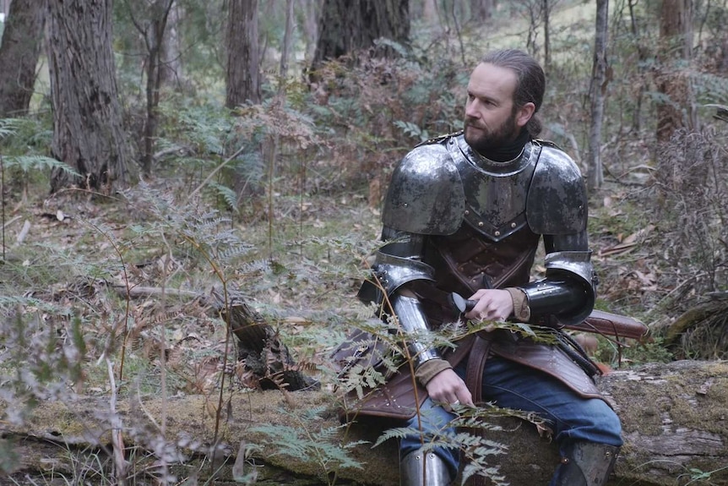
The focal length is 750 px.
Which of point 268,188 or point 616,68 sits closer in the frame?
point 268,188

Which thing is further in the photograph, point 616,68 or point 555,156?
point 616,68

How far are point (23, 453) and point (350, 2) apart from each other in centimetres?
787

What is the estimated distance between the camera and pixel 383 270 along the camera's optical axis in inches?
116

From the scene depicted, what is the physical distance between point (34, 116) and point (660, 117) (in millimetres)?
7397

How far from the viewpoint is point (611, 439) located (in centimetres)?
268

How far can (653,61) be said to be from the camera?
8180mm

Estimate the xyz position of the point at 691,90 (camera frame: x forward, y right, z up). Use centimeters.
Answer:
(751, 329, 153)

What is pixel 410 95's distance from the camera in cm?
789

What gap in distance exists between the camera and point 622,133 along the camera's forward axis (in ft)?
29.7

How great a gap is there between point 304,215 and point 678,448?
15.0 ft

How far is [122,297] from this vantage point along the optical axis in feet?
15.7

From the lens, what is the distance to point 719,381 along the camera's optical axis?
3082mm

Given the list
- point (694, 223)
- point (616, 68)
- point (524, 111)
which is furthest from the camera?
point (616, 68)

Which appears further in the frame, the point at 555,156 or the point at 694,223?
the point at 694,223

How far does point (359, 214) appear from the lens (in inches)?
281

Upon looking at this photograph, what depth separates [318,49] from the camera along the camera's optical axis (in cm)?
966

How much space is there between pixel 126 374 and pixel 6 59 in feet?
23.4

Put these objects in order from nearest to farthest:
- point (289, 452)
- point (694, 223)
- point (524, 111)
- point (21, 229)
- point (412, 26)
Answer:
point (289, 452) < point (524, 111) < point (694, 223) < point (21, 229) < point (412, 26)

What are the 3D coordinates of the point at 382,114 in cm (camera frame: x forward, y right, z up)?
(791, 19, 136)

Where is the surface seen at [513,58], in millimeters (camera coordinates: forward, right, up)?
(3020, 602, 744)

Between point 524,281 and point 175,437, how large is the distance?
1557mm

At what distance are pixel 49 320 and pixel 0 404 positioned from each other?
1.42 m
